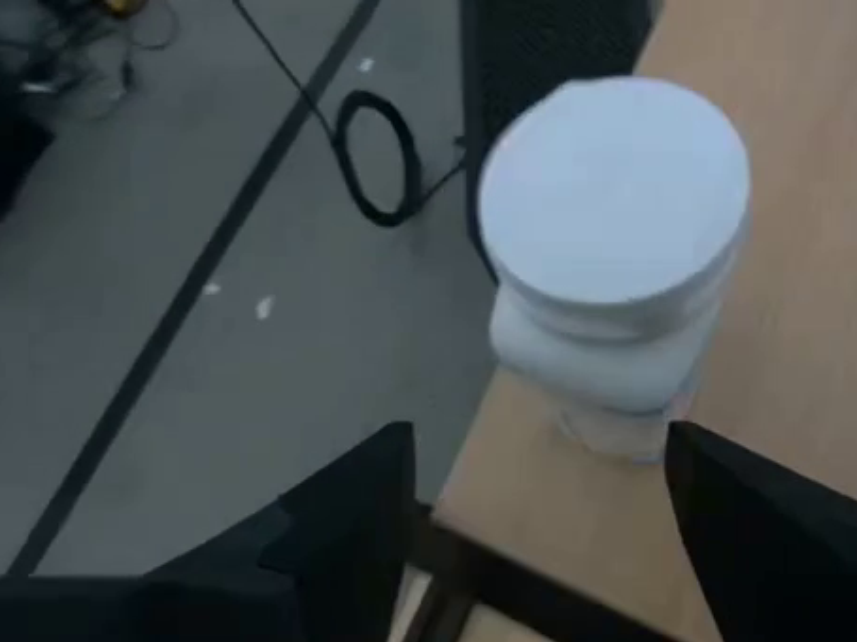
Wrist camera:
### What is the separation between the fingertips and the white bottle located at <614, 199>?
Around 0.046 m to the white bottle located at <614, 199>.

